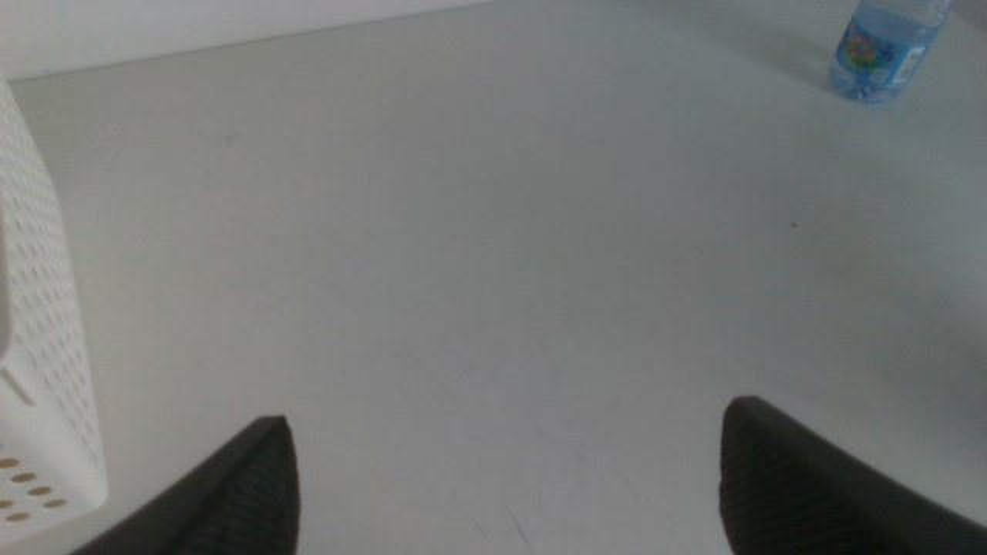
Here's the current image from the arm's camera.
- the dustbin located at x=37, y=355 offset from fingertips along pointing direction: 16.5 centimetres
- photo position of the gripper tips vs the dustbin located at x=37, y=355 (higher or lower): Lower
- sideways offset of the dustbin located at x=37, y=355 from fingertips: Left: 19.6 centimetres
